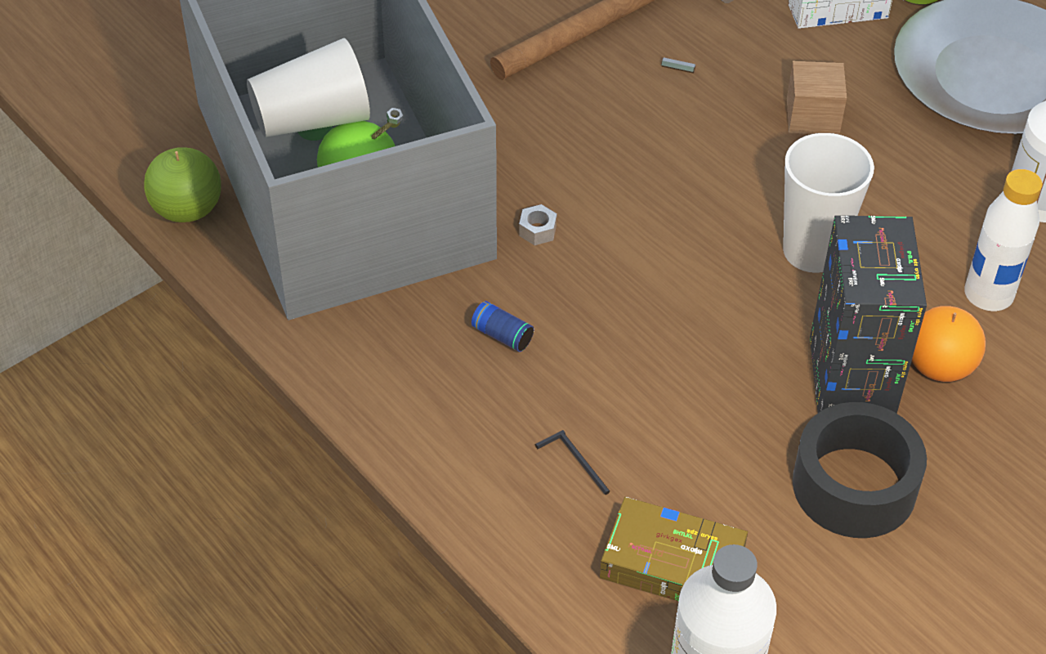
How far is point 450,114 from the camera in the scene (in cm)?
164.1

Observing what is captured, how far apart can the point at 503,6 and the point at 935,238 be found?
51.8cm

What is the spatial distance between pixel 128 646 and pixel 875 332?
1.17 m

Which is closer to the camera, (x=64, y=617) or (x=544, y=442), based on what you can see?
(x=544, y=442)

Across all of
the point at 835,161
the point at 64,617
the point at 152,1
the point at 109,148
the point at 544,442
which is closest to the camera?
the point at 544,442

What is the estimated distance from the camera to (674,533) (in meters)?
1.44

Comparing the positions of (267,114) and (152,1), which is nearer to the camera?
(267,114)

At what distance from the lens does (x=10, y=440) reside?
243.6 centimetres

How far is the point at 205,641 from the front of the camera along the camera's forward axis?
88.29 inches

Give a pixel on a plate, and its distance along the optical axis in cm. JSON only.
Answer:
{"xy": [976, 61], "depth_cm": 183.2}

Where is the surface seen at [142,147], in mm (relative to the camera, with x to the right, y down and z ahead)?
(-368, -174, 1751)

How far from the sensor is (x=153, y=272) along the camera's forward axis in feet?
8.51

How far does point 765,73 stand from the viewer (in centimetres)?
182.5

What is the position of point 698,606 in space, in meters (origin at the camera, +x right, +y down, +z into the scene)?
(0.123, 0.196, 1.265)

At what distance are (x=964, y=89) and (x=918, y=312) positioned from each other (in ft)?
1.50

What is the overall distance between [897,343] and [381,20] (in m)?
0.64

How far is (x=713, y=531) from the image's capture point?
1.44m

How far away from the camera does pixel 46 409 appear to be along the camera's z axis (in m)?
2.47
